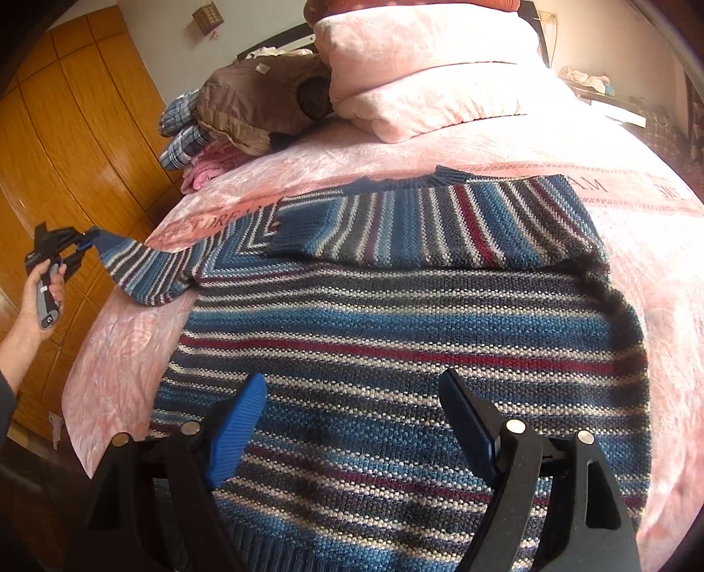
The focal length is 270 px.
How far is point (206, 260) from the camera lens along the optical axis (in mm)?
357

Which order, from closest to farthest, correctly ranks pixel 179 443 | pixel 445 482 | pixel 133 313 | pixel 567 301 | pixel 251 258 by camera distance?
pixel 179 443, pixel 445 482, pixel 567 301, pixel 251 258, pixel 133 313

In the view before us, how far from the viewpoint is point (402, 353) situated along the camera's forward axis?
0.682 ft

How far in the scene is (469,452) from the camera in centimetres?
7.4

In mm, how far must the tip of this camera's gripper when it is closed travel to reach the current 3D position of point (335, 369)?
90

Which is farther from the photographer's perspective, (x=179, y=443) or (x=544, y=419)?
(x=544, y=419)

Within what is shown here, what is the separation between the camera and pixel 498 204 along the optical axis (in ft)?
0.89

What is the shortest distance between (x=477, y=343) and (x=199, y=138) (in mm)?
987

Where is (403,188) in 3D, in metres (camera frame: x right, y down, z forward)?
(0.070, -0.154, 0.352)

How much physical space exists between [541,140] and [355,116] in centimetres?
44.6

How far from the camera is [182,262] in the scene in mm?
436

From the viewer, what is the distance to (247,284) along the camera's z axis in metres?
0.32

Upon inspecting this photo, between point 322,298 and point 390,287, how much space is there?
68mm

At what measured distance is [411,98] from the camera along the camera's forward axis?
1.428 feet

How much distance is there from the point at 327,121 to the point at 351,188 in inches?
20.92

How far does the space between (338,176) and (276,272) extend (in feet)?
0.82

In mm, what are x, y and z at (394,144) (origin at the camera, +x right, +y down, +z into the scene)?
(86, -327, 503)

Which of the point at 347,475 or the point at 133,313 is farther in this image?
the point at 133,313

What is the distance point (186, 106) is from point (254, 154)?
0.37m

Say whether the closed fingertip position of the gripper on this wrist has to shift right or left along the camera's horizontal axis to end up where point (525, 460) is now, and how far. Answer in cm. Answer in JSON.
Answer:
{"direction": "right", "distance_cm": 4.7}

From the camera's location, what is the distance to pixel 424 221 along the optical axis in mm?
293

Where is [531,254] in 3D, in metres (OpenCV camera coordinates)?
(0.162, -0.040, 0.206)

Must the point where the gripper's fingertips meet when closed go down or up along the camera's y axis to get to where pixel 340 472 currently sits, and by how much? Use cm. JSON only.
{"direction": "down", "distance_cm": 8.4}

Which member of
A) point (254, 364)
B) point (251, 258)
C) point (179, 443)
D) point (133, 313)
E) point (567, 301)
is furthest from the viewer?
point (133, 313)

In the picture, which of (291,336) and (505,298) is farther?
(291,336)

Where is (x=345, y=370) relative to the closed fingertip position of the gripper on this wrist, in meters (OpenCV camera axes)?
(-0.007, 0.021, 0.083)

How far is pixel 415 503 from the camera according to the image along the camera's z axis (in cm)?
13.6
